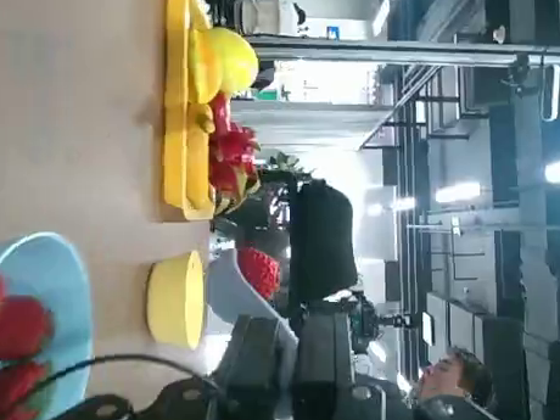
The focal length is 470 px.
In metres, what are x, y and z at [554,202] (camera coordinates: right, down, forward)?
(2.475, -0.062, 4.032)

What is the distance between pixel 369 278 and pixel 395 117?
2.436 meters

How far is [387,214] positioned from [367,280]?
1.031 m

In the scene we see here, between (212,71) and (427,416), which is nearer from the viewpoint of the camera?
(427,416)

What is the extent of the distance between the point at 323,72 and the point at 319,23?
0.686m

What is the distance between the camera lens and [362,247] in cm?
699.0

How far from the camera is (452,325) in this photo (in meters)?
6.450

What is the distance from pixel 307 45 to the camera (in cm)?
98.9

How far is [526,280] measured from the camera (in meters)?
4.479

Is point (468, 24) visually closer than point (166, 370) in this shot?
No

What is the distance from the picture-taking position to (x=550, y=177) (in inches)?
129.63

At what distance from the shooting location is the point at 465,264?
251.90 inches

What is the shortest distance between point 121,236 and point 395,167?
22.337 ft

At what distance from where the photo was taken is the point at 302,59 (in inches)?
39.61

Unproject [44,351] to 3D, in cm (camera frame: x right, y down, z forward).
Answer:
(-12.4, 7.5, 26.3)

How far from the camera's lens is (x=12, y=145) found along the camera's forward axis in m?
0.289

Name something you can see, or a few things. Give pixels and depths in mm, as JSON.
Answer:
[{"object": "blue bowl", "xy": [15, 296], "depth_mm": 255}]

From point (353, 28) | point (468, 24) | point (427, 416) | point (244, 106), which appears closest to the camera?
point (427, 416)
